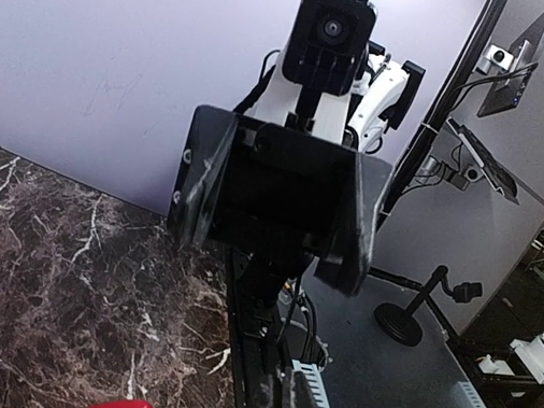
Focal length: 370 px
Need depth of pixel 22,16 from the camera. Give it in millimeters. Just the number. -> 506
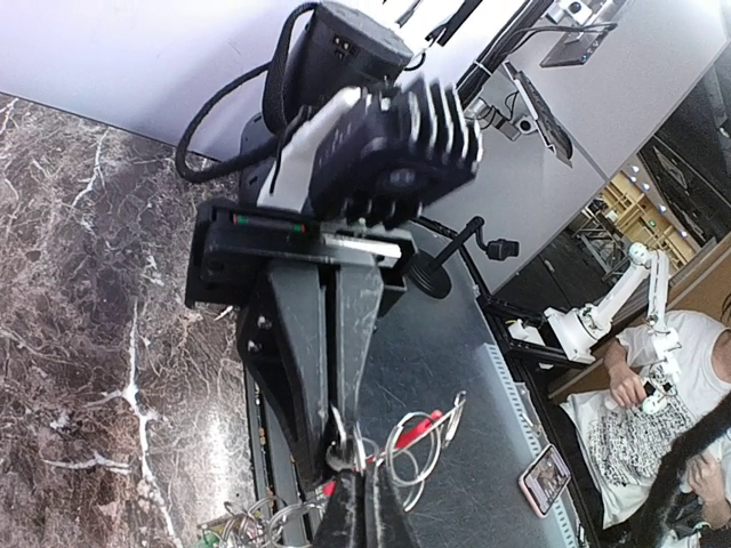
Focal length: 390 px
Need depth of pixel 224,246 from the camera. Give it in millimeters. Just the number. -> 135
